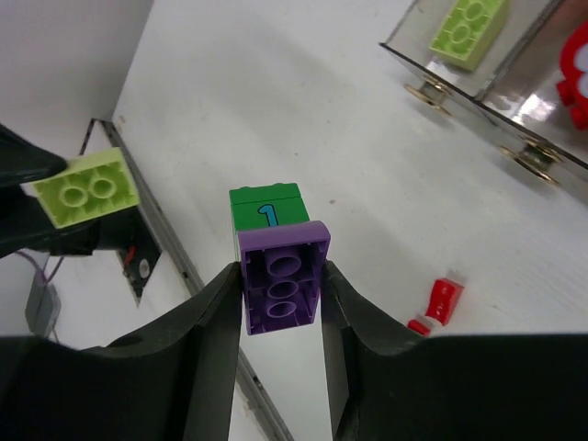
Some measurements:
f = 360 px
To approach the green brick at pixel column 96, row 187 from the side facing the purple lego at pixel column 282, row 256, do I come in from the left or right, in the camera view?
Right
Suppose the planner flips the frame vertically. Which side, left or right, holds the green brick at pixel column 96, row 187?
Left
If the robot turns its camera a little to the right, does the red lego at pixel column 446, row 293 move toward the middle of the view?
Yes
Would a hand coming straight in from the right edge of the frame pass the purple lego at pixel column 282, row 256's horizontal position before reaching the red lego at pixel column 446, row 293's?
No
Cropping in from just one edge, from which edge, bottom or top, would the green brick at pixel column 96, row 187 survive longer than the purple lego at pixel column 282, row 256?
Bottom
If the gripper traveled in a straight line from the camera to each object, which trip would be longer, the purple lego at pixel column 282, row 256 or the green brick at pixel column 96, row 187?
The green brick
